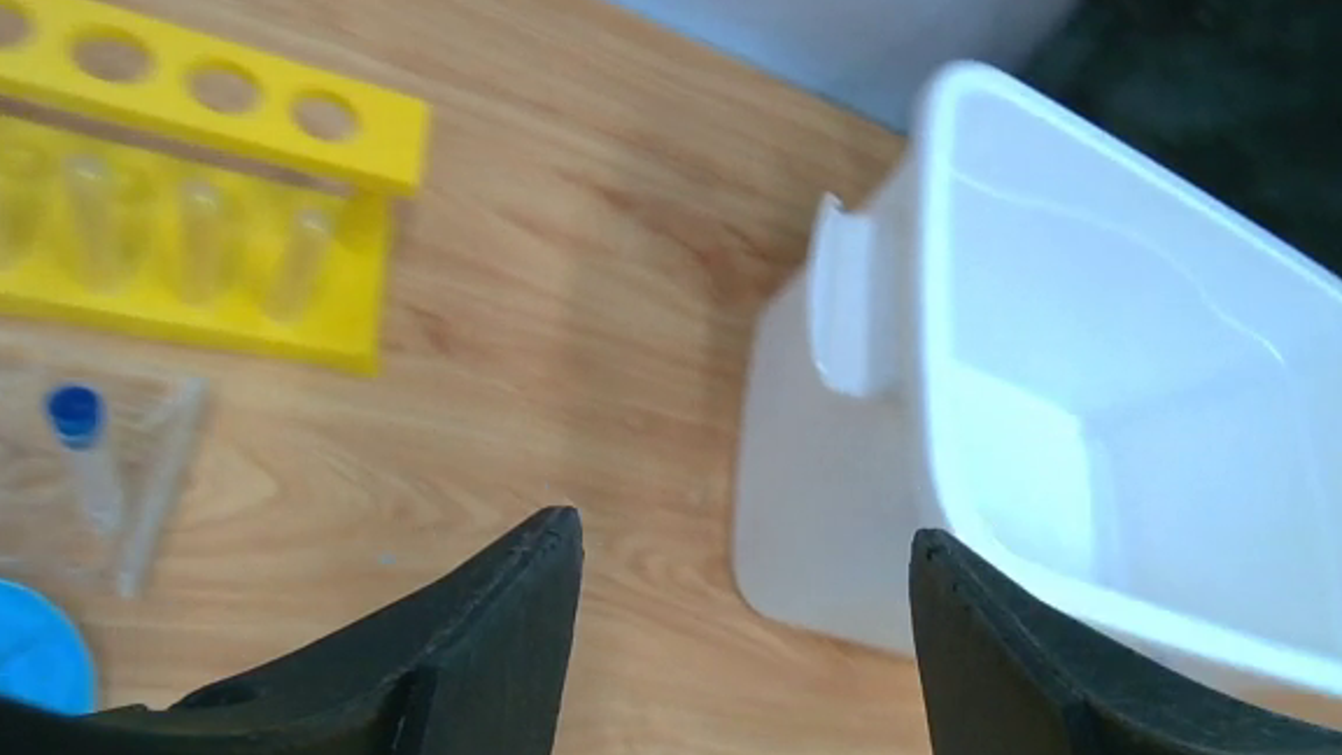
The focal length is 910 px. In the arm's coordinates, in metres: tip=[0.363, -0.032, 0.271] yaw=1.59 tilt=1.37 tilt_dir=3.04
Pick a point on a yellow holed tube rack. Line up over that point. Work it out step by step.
Yellow holed tube rack: at (196, 113)
Where the gripper would land: (420, 722)
Gap right in the picture ≈ -0.123 m
Gap up in the picture ≈ 0.169 m
Picture right, in the arm's axes = (cos(yaw), sin(yaw)) = (cos(1.59), sin(1.59)) = (-0.019, 1.000)
Picture up, in the arm's axes = (-sin(yaw), cos(yaw)) = (-1.000, -0.019)
Move = gap right × picture right + gap up × picture up = -0.123 × (-0.019, 1.000) + 0.169 × (-1.000, -0.019) = (-0.167, -0.126) m
Goal = tip + move = (0.363, -0.032) + (-0.167, -0.126) = (0.196, -0.158) m
Distance to move = √((-0.167)² + (-0.126)²) = 0.209 m
Lined up to begin with (within 0.02 m)? 0.209 ≥ 0.02, so no
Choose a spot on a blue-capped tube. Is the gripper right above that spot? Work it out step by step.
Blue-capped tube: at (99, 457)
Where the gripper would land: (420, 722)
Gap right in the picture ≈ -0.130 m
Gap up in the picture ≈ 0.080 m
Picture right, in the arm's axes = (cos(yaw), sin(yaw)) = (cos(1.59), sin(1.59)) = (-0.019, 1.000)
Picture up, in the arm's axes = (-sin(yaw), cos(yaw)) = (-1.000, -0.019)
Move = gap right × picture right + gap up × picture up = -0.130 × (-0.019, 1.000) + 0.080 × (-1.000, -0.019) = (-0.078, -0.132) m
Goal = tip + move = (0.363, -0.032) + (-0.078, -0.132) = (0.285, -0.164) m
Distance to move = √((-0.078)² + (-0.132)²) = 0.153 m
Lined up (within 0.02 m)? 0.153 ≥ 0.02, so no
